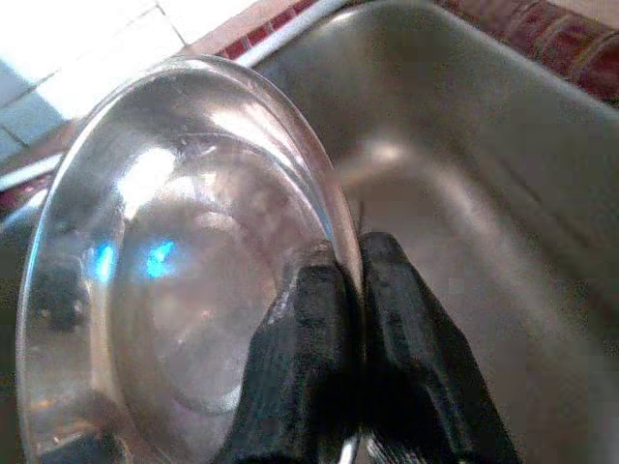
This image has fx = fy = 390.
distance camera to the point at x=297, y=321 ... 65 millimeters
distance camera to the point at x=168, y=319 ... 161 millimeters
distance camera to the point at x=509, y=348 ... 211 millimeters
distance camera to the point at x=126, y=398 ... 166 millimeters
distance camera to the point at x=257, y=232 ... 138 millimeters
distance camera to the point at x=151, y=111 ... 148 millimeters
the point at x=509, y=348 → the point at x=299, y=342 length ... 193 millimeters
